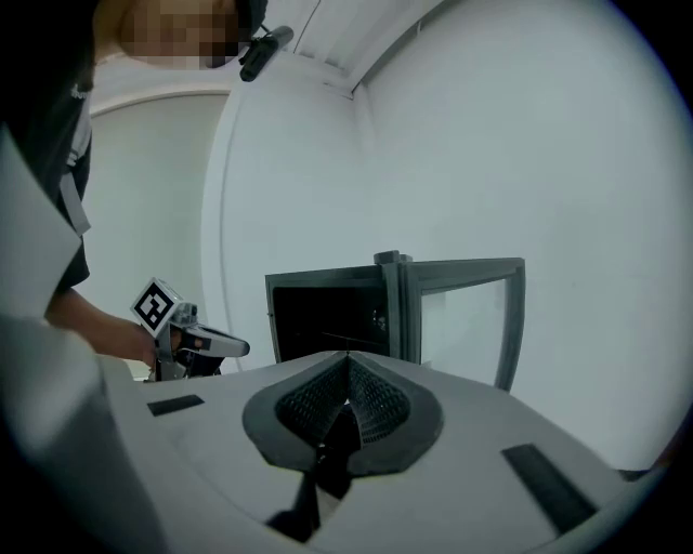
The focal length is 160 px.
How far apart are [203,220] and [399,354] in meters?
0.97

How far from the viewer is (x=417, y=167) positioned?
80.9 cm

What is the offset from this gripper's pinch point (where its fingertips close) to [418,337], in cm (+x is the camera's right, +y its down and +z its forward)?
(9.1, 2.2, 7.2)

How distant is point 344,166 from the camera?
3.411 ft

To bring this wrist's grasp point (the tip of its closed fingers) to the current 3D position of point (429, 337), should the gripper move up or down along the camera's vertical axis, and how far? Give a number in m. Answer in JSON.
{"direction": "down", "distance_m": 0.030}

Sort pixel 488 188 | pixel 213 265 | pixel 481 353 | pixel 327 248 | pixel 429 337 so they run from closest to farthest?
pixel 429 337 → pixel 481 353 → pixel 488 188 → pixel 213 265 → pixel 327 248

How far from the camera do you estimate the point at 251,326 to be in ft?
2.40

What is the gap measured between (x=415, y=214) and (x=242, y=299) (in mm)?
1027

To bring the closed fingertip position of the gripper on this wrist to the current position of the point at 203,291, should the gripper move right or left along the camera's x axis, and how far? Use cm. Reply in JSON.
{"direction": "left", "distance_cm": 68.5}

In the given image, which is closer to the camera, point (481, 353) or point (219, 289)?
point (481, 353)

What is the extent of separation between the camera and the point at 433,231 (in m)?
0.80

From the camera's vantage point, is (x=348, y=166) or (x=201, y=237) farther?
(x=348, y=166)

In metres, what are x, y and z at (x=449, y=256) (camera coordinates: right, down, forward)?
(0.514, -0.085, 0.744)

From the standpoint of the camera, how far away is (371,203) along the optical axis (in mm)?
1073

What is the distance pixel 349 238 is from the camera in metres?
1.02

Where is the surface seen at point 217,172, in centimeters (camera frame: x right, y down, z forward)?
(-71.0, -55.2, 66.3)

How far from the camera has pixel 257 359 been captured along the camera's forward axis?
2.377ft

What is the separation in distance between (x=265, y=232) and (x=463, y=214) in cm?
99.6

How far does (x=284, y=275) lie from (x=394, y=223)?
801mm

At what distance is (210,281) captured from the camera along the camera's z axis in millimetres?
647

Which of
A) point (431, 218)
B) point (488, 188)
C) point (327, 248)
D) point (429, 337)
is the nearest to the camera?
point (429, 337)

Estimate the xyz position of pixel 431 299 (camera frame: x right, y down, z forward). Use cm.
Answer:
(10.6, 3.2, 19.3)

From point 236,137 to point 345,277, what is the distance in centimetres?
115.1

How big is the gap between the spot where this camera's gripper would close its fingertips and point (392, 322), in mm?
96

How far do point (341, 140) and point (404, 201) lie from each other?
2.352 ft

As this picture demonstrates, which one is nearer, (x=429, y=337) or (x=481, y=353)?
(x=429, y=337)

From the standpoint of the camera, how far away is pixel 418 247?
86.9 cm
